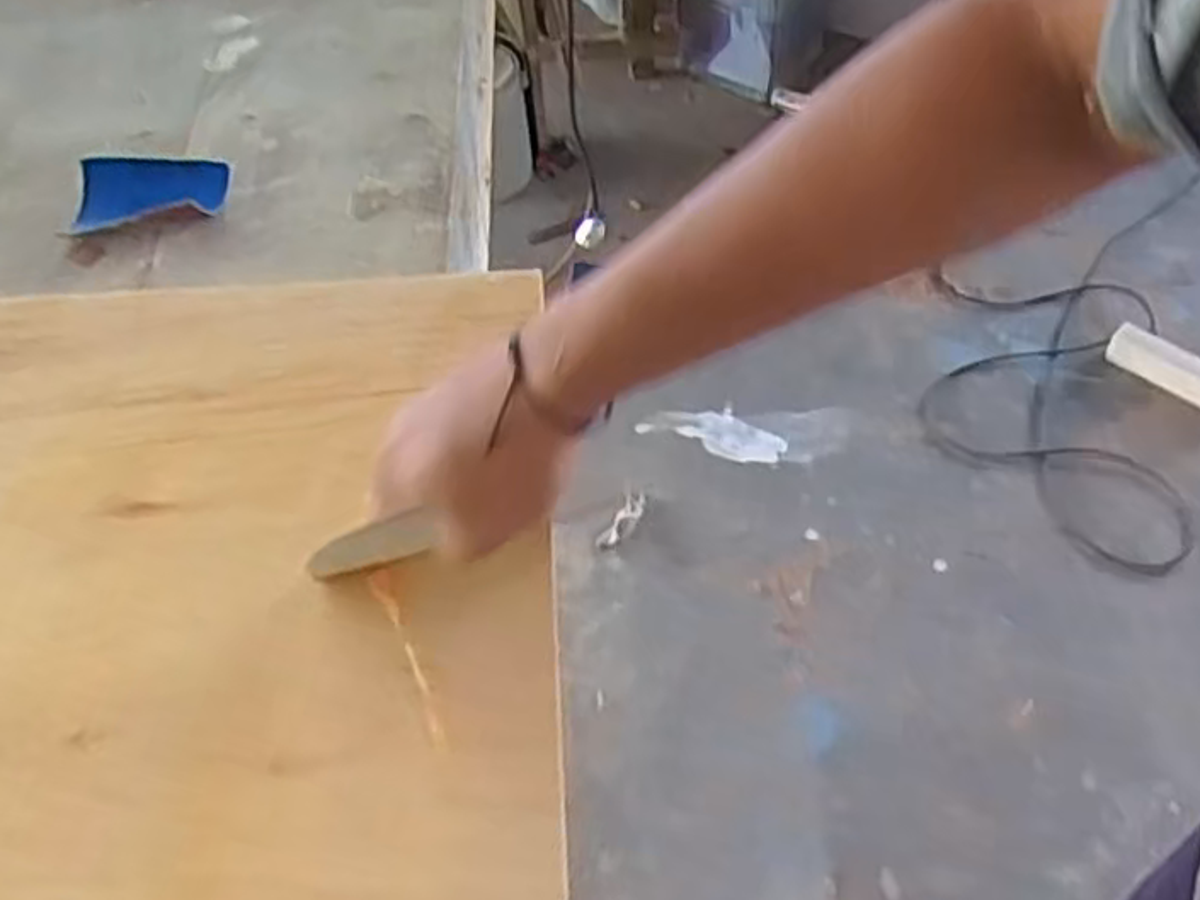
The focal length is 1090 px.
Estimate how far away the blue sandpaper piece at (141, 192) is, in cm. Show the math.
Endpoints: (80, 194), (229, 194)
Real size ≈ 10.6 cm
Apparent size = 229 - 80 = 149 px
Distance = focal length × real size / apparent size = 1090 × 10.6 / 149 = 77.5 cm
